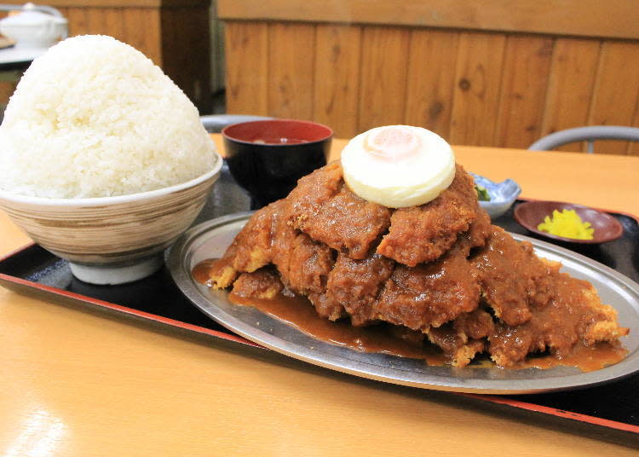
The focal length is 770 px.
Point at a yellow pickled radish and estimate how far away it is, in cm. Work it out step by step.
Location: (567, 225)
Edge pixels: (541, 222), (594, 231)
Size in pixels = sqrt((594 - 541)^2 + (231 - 222)^2) = 54 px
Real size ≈ 4.6 cm
Distance = focal length * real size / size in pixels = 770 * 4.6 / 54 = 65.6 cm
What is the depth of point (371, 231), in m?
0.481
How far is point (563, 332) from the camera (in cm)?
48.4
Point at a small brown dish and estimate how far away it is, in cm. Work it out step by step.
Location: (584, 212)
Edge pixels: (515, 211), (623, 230)
Size in pixels = sqrt((623 - 515)^2 + (230 - 211)^2) = 110 px
Real size ≈ 9.9 cm
Distance = focal length * real size / size in pixels = 770 * 9.9 / 110 = 69.3 cm
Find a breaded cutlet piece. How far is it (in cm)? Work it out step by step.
Location: (431, 223)
Edge pixels: (389, 257), (474, 189)
Size in pixels = sqrt((474 - 389)^2 + (257 - 189)^2) = 109 px
Real size ≈ 6.7 cm
Distance = focal length * real size / size in pixels = 770 * 6.7 / 109 = 47.3 cm
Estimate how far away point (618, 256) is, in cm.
64.5
